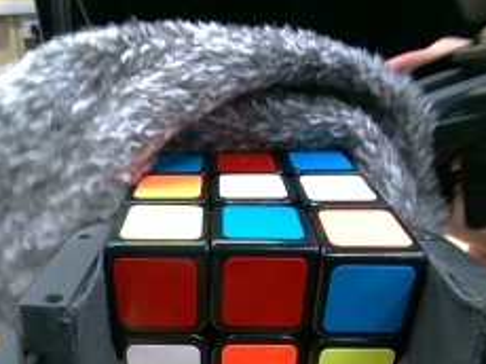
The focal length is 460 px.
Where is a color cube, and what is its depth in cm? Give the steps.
Pixel: (265, 257)
Opposite edges: (110, 307), (415, 307)
Apparent size = 415 − 110 = 305 px
Physical size ≈ 5.5 cm
Distance from the camera = focal length × physical size ÷ apparent size = 460 × 5.5 ÷ 305 = 8.3 cm
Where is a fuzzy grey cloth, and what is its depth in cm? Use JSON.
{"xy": [66, 149], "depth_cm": 12.1}
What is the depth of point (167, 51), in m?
0.119
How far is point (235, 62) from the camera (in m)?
0.117
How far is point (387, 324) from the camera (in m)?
0.084
